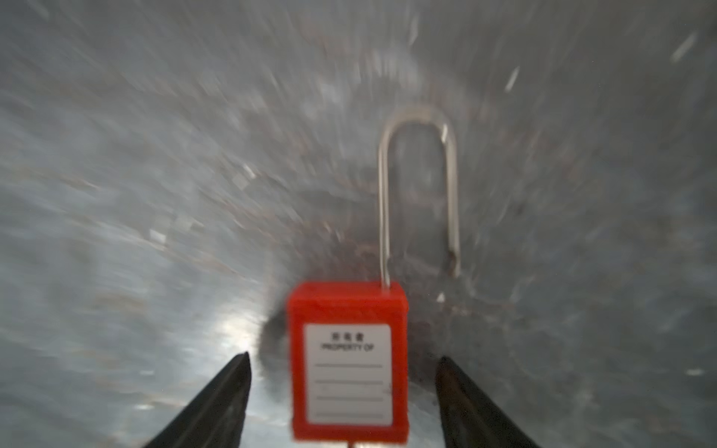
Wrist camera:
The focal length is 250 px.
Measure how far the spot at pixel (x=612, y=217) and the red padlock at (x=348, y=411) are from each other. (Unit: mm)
Approximately 116 millimeters.
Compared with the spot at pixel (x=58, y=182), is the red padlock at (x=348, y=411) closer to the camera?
yes
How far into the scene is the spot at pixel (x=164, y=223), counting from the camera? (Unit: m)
Its depth is about 0.104 meters.
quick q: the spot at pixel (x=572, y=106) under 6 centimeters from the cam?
no
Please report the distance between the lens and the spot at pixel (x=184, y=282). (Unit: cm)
Roughly 10.4 centimeters.
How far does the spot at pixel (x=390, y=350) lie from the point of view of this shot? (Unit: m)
Depth: 0.083 meters.
